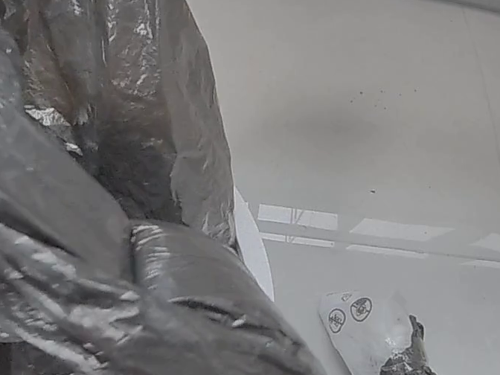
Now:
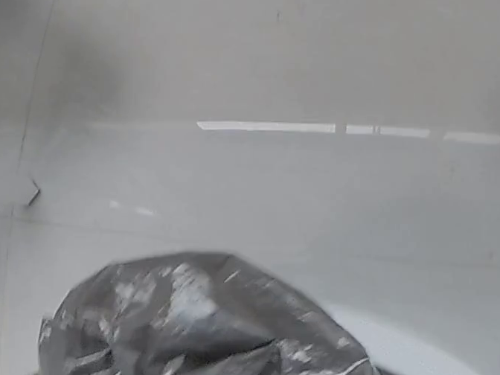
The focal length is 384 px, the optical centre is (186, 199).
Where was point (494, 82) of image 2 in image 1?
[315, 111]
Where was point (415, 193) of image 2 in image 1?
[246, 180]
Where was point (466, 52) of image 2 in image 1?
[297, 91]
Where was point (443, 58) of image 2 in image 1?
[279, 94]
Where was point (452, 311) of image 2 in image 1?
[272, 267]
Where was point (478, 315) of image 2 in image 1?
[294, 272]
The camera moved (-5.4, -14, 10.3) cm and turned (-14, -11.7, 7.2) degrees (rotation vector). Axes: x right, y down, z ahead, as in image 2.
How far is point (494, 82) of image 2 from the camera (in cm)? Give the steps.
Same point in image 1: (315, 111)
Lens distortion: too large to triangulate
Depth by eye: about 29.6 cm
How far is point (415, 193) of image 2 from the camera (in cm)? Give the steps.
Same point in image 1: (246, 180)
Lens distortion: too large to triangulate
Depth by eye: about 31.4 cm
